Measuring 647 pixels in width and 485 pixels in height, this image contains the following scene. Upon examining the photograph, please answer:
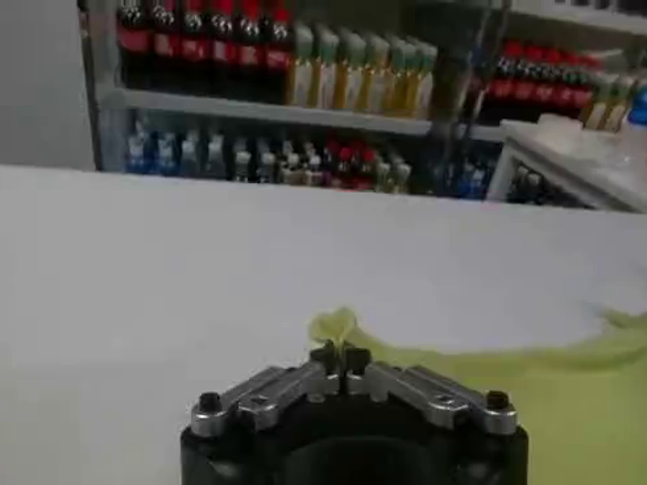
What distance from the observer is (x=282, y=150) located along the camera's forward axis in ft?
4.397

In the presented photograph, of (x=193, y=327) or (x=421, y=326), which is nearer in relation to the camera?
(x=193, y=327)

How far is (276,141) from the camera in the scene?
140.1 centimetres

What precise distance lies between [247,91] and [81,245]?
914mm

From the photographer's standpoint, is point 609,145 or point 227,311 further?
point 609,145

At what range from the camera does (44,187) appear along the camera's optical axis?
18.19 inches

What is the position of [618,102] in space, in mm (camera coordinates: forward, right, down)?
(1434, 961, -457)

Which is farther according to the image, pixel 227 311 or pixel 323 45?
pixel 323 45

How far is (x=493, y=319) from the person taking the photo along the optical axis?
0.380 metres

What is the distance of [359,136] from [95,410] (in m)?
1.298

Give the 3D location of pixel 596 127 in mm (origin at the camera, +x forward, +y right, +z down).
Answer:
(1446, 896, -379)

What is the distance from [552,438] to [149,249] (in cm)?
34.1

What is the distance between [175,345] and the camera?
11.61 inches

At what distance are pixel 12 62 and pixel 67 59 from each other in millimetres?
189

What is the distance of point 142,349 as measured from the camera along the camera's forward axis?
0.287 metres

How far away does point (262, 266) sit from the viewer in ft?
1.297

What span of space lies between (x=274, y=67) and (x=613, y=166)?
0.843 metres

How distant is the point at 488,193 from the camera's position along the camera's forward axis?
1301mm

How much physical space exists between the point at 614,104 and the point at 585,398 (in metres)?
1.488

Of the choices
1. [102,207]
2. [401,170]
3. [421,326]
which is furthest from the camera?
[401,170]

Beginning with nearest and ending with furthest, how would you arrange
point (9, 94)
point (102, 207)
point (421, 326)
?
point (421, 326) < point (102, 207) < point (9, 94)

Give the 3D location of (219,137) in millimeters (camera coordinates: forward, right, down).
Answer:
(1291, -311, -311)

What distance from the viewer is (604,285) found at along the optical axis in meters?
0.467
